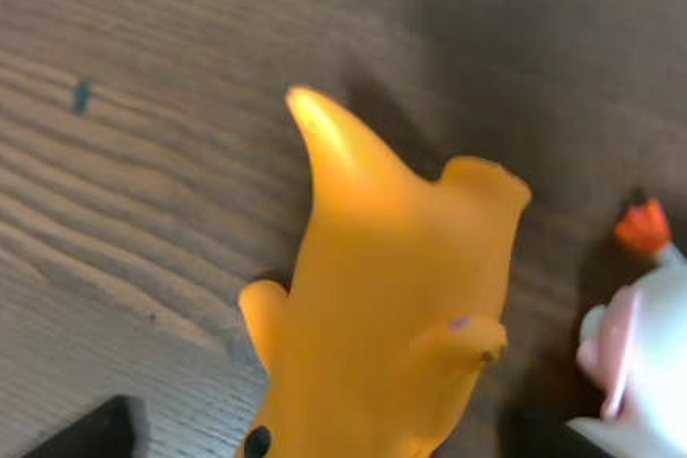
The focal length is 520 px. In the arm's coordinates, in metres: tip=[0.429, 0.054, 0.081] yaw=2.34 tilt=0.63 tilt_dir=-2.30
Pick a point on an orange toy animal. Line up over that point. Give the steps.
Orange toy animal: pixel (379, 336)
Where the gripper would land: (314, 400)
Gap right in the picture ~ 0.016 m
Gap up in the picture ~ 0.017 m
Picture right, in the arm's axes = (cos(yaw), sin(yaw)) = (cos(2.34), sin(2.34)) = (-0.696, 0.718)
Picture up, in the arm's axes = (-sin(yaw), cos(yaw)) = (-0.718, -0.696)
Move = gap right * picture right + gap up * picture up = 0.016 * (-0.696, 0.718) + 0.017 * (-0.718, -0.696) = (-0.023, 0.000) m
Goal = tip + move = (0.429, 0.054) + (-0.023, 0.000) = (0.406, 0.054) m
Distance to move = sqrt((-0.023)**2 + 0.000**2) = 0.023 m
Lined up before the move (within 0.02 m)? 0.023 >= 0.02, so no
